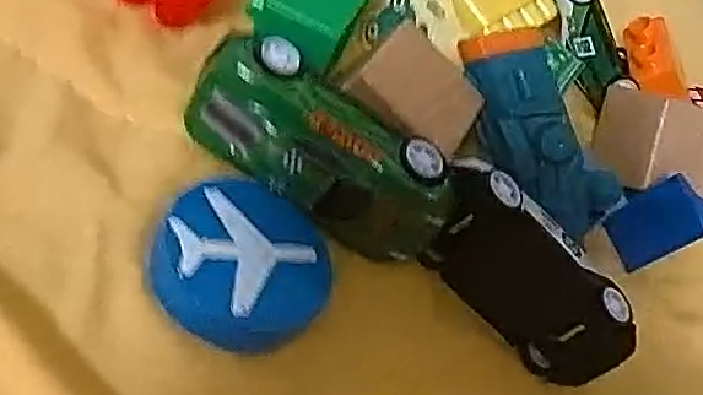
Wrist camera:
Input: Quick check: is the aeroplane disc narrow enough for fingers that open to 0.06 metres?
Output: Yes.
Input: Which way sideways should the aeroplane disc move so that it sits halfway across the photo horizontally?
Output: Right.
